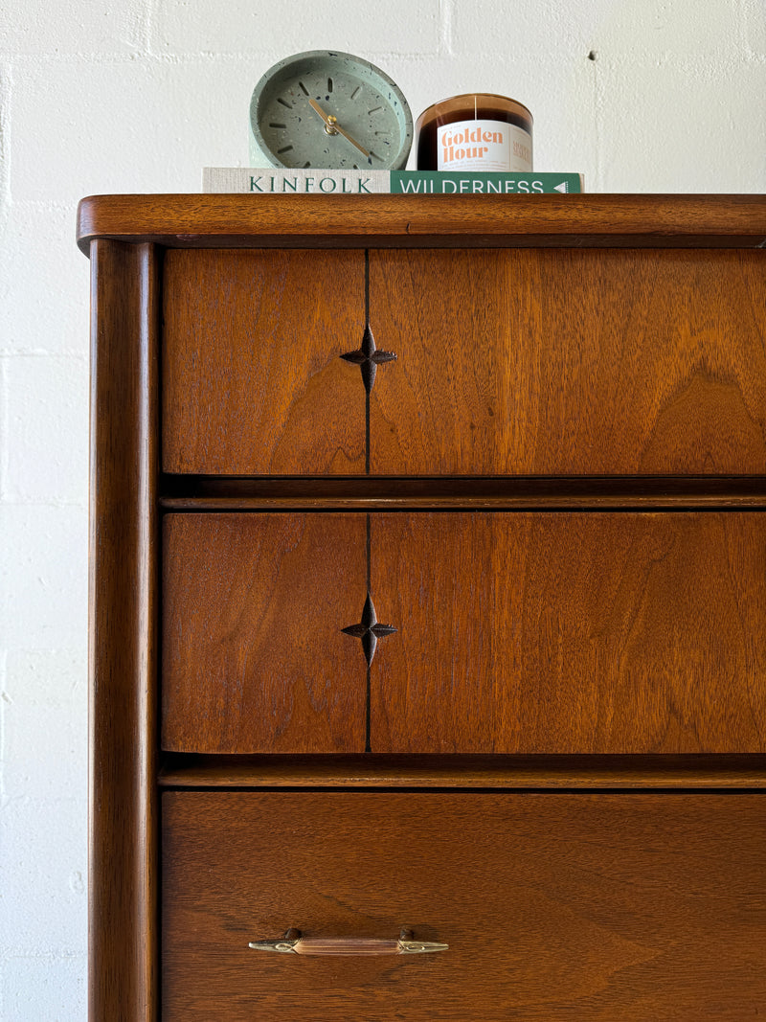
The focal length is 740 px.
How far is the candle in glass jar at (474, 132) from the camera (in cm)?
65.4
